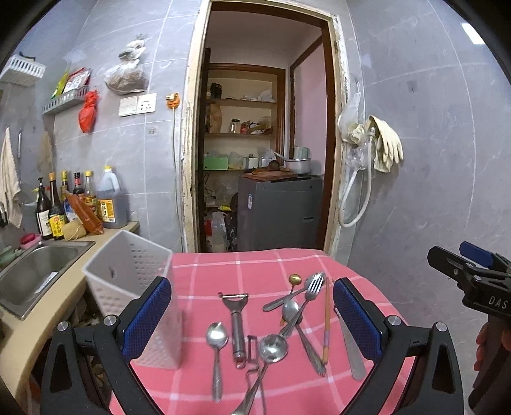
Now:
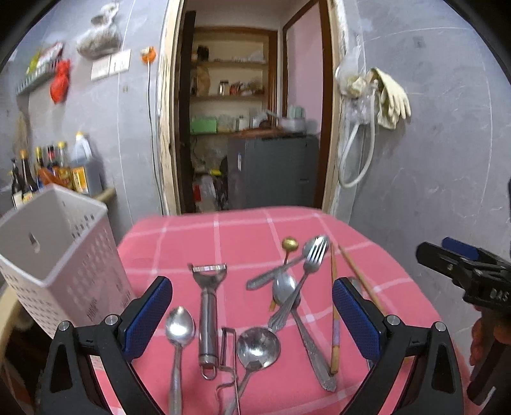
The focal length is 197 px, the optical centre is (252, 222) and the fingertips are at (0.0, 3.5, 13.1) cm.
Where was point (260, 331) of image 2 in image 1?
[275, 336]
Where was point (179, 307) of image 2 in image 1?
[216, 322]
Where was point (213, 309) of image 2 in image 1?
[240, 323]
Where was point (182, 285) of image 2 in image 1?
[214, 307]
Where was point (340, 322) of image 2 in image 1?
[331, 331]
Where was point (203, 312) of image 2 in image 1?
[234, 325]
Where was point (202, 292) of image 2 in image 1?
[232, 312]
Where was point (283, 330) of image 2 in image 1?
[290, 338]
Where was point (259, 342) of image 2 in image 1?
[274, 342]
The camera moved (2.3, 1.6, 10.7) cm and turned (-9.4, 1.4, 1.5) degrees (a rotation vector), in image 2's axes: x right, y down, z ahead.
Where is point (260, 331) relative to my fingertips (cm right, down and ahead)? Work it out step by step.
Match in image 1: (275, 336)
Lens distortion: too large to triangulate
Estimated depth ≈ 17.4 cm
Right of the camera ≈ 0.8 cm
Down from the camera ≈ 10.8 cm
Offset = (right, down, depth) - fingertips = (0.8, 10.8, 17.4) - (0.0, 3.5, 13.1) = (0.8, 7.3, 4.3) cm
Between the fingers? no
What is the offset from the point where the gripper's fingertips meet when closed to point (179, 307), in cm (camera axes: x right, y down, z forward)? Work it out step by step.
Match in image 1: (216, 322)
Lens distortion: too large to triangulate
Estimated depth ≈ 19.7 cm
Right of the camera ≈ -8.3 cm
Down from the camera ≈ 9.6 cm
Offset = (right, down, depth) - fingertips = (-8.3, 9.6, 19.7) - (0.0, 3.5, 13.1) = (-8.3, 6.1, 6.6) cm
Between the fingers? no
